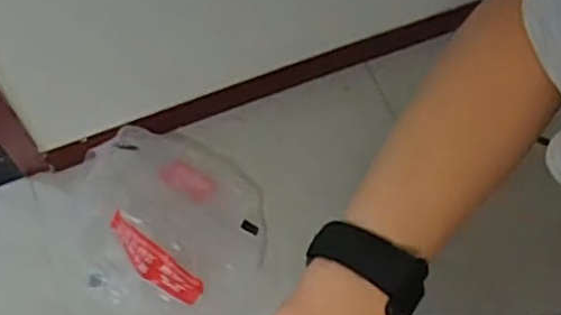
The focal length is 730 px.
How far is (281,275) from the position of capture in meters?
1.415

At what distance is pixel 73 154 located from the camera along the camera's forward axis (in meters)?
1.504

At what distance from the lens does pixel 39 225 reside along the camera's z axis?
148.9 centimetres

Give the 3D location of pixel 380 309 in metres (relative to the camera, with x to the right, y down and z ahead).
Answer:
(0.050, 0.076, 0.362)

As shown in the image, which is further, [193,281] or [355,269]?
[193,281]

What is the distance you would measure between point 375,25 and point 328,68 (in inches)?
5.79

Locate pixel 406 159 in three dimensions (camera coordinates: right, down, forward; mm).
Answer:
(62, 1, 362)

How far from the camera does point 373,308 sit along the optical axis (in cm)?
36.1

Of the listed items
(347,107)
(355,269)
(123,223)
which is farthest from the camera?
(347,107)

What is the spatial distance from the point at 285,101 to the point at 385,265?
1.239 m

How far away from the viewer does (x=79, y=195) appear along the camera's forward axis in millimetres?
1510

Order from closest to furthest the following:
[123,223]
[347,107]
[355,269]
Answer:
[355,269]
[123,223]
[347,107]

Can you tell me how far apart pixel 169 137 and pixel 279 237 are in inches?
12.58

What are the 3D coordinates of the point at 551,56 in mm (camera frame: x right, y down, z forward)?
(133, -50, 362)

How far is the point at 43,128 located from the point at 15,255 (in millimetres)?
268

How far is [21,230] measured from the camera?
147.9 centimetres

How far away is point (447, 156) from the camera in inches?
14.06

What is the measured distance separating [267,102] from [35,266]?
597mm

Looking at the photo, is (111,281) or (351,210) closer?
(351,210)

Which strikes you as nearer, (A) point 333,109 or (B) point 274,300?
(B) point 274,300

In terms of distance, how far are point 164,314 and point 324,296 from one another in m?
1.126

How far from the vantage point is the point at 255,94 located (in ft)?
5.244

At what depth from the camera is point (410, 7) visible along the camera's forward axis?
1513mm
